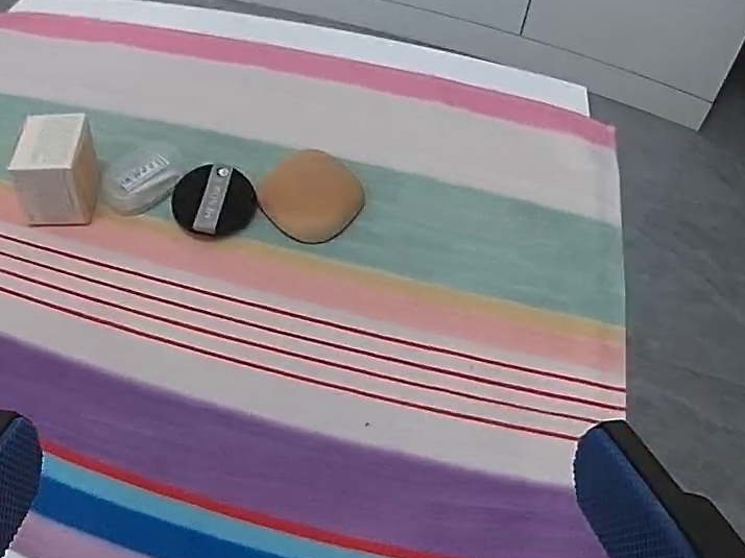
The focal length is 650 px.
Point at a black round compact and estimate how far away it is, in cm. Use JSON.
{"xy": [216, 202], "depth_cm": 39.4}
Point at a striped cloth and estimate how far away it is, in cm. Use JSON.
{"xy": [320, 452], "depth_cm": 31.4}
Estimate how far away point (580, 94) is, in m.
0.504
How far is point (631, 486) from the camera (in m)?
0.083
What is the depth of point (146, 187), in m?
0.403
